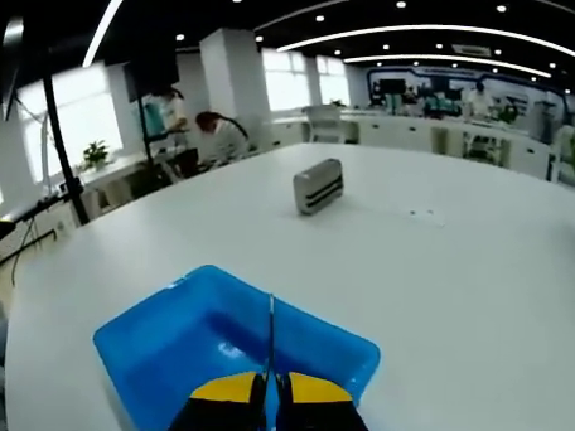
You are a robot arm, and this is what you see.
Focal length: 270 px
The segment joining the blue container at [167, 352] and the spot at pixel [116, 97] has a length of 464 cm.
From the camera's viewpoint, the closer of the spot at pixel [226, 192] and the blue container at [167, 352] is the blue container at [167, 352].
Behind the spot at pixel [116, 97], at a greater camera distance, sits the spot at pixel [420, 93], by 136 cm.
